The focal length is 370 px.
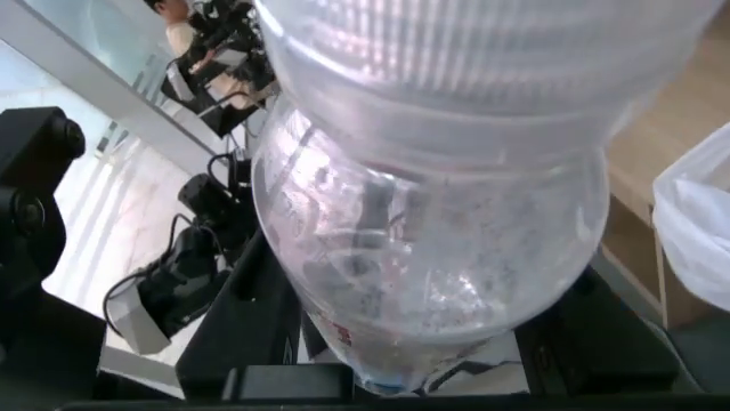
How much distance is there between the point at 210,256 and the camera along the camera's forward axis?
550mm

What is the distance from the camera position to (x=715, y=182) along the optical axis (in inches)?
16.86

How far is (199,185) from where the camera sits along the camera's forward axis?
50.7cm

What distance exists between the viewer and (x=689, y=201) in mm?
426

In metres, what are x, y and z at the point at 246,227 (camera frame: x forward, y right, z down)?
(0.547, -0.173, 0.037)

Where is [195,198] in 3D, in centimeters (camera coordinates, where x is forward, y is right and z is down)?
(50.6, -23.0, -0.6)

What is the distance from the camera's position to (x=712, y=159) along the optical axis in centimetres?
42.1

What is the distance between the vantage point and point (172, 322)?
58.1 centimetres

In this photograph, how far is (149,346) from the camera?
1.897 ft

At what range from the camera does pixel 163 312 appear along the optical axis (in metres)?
0.569

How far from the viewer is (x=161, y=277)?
549mm
